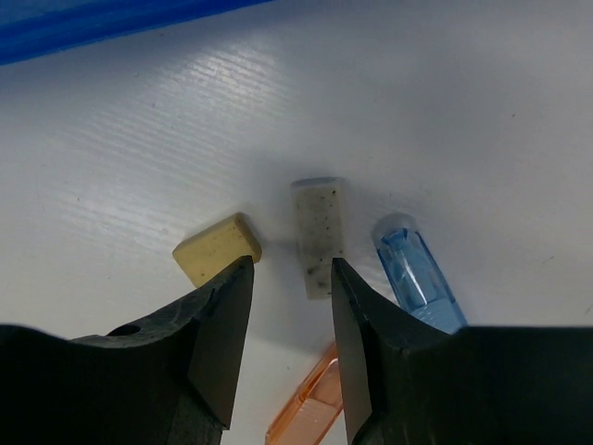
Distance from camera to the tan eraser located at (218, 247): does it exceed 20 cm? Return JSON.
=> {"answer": false}
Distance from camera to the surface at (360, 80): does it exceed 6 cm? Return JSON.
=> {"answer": true}
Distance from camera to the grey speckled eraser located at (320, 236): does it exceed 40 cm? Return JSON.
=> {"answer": false}
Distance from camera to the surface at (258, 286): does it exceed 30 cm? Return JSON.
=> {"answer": false}
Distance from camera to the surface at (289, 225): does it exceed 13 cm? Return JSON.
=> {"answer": true}
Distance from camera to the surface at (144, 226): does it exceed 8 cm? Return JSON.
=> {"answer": true}
